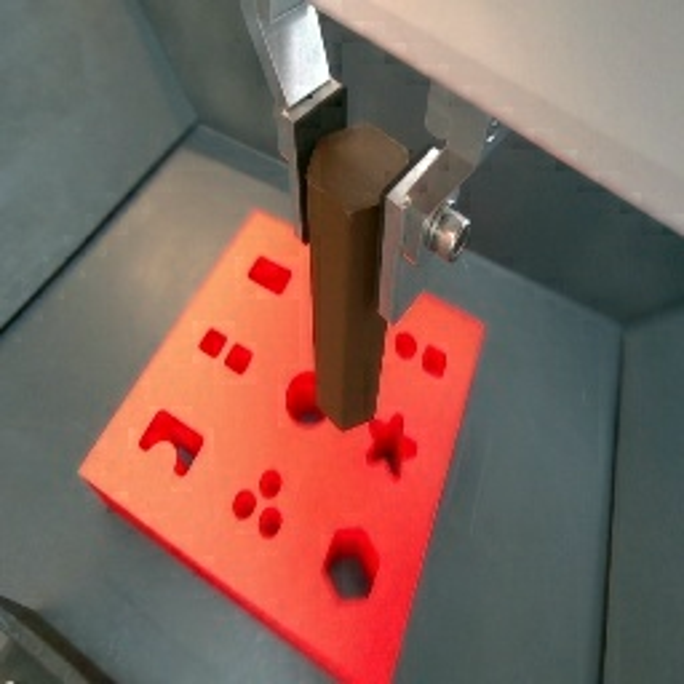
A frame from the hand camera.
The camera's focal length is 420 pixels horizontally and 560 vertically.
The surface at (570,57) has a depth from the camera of 6 cm.
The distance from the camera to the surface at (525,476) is 35 cm.
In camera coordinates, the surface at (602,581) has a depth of 32 cm.
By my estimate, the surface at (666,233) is 36 cm from the camera.
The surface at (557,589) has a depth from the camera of 31 cm.
